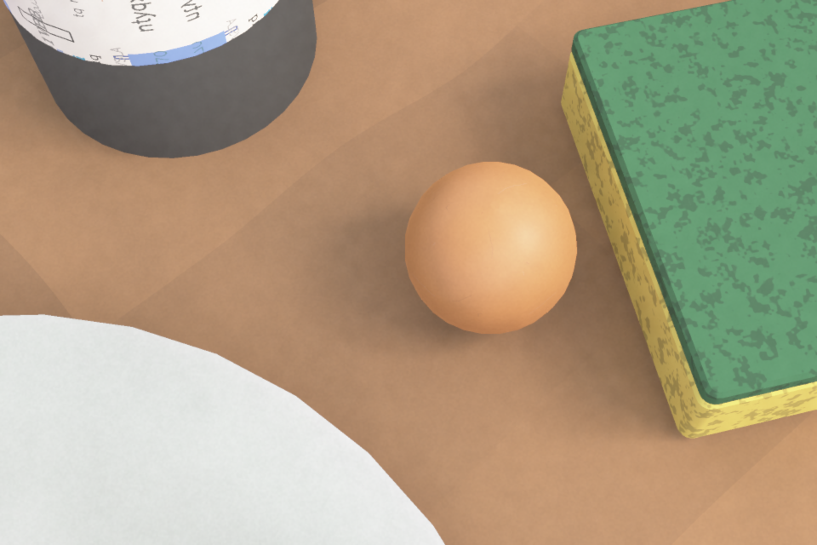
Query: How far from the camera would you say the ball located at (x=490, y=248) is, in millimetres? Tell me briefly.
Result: Approximately 238 millimetres.
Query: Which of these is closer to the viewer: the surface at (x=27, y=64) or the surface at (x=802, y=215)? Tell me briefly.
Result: The surface at (x=802, y=215), I think.
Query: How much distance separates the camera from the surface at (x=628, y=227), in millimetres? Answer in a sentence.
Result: The depth is 261 millimetres.
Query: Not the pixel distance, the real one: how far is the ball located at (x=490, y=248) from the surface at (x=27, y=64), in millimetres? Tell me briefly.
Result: Roughly 151 millimetres in a straight line.
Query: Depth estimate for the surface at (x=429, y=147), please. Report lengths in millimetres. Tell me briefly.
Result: 294 millimetres or so.
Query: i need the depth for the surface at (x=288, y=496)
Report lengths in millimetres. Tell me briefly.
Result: Close to 240 millimetres.
